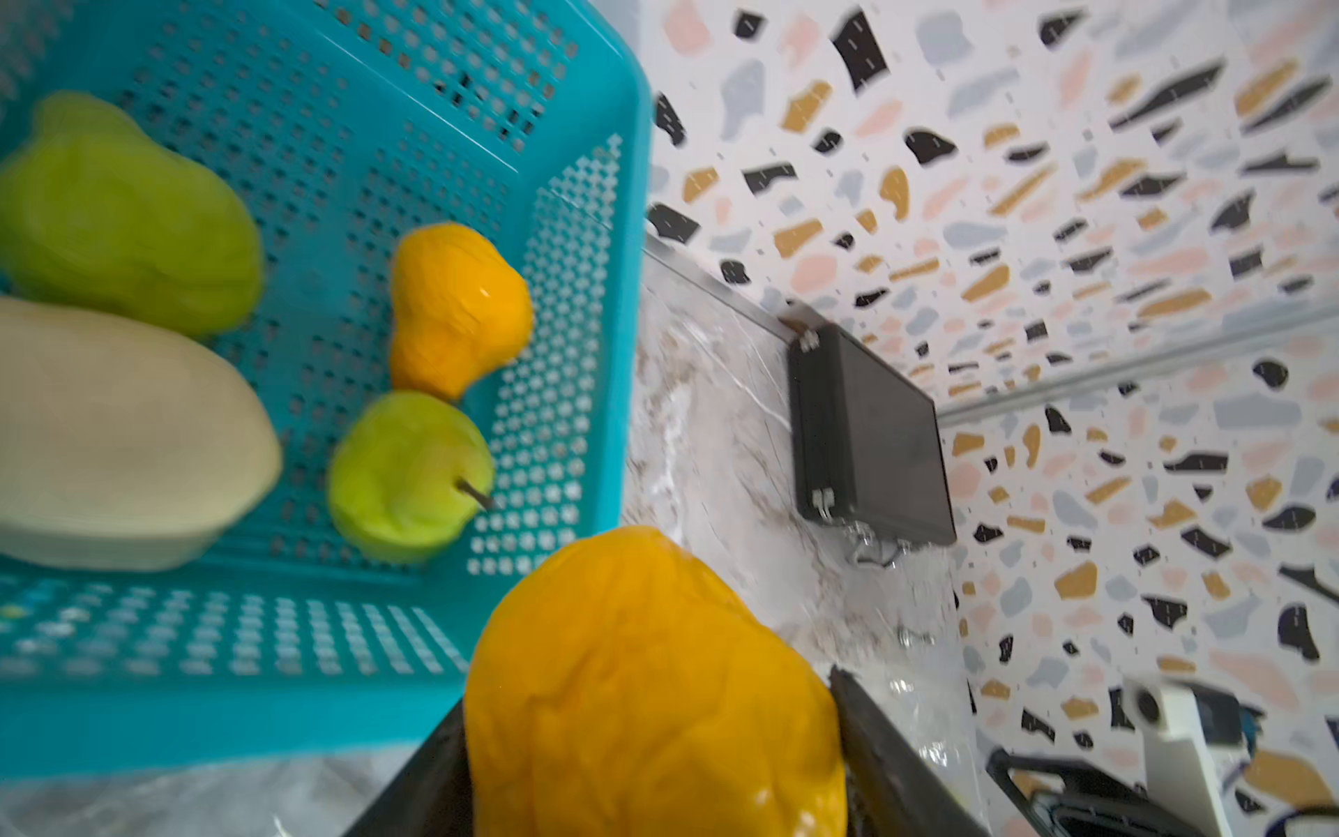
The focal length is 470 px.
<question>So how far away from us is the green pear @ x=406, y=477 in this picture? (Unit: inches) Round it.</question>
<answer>7 inches</answer>
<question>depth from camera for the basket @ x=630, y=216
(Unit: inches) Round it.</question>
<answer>10 inches</answer>
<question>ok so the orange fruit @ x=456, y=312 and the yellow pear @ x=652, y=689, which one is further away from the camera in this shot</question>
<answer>the orange fruit</answer>
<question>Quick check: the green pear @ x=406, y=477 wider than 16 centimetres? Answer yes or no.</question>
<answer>no</answer>
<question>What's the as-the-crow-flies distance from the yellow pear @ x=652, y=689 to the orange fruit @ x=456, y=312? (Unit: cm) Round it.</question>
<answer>21 centimetres</answer>
